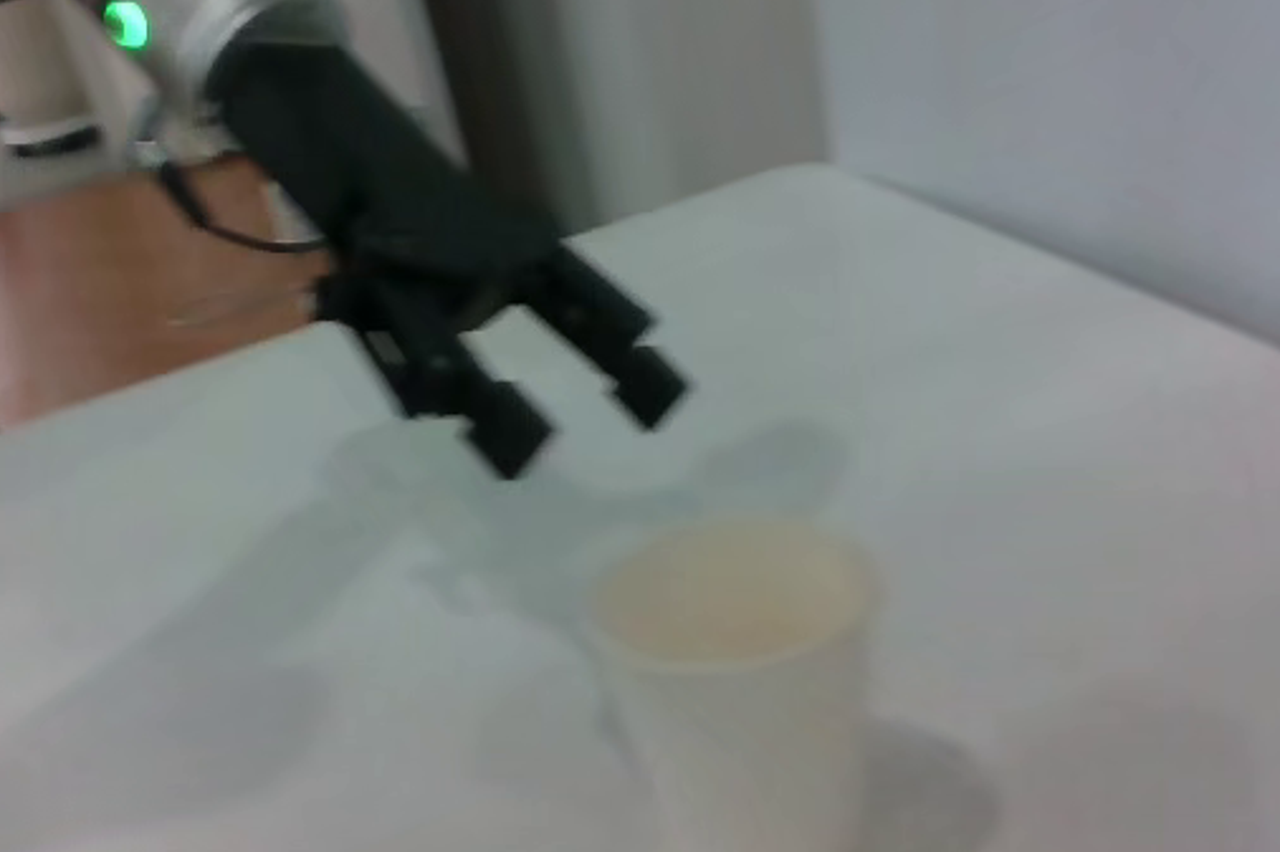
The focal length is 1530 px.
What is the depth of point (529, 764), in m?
0.48
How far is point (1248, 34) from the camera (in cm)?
56.2
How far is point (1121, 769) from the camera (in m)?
0.42
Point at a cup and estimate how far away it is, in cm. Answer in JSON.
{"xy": [729, 628], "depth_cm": 43.0}
